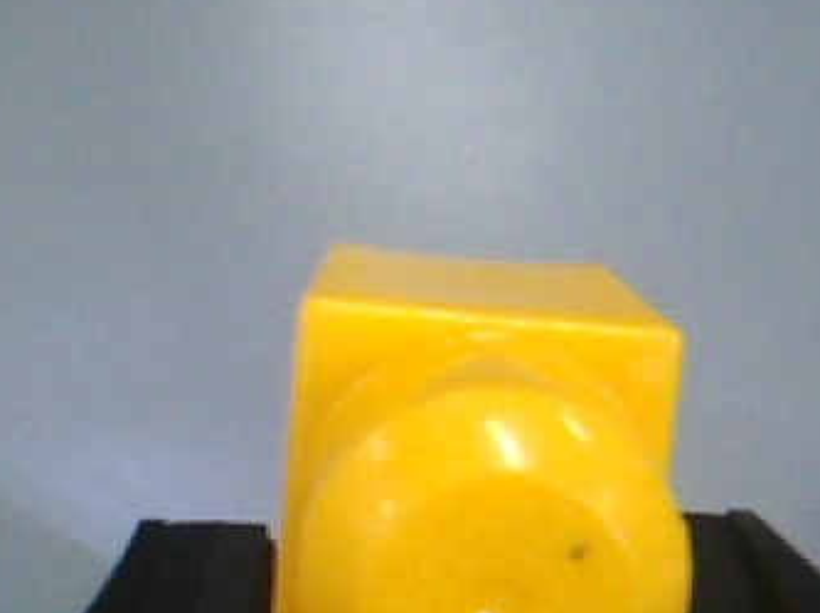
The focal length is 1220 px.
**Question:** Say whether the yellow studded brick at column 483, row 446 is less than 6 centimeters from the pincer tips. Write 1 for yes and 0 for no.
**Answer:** 1

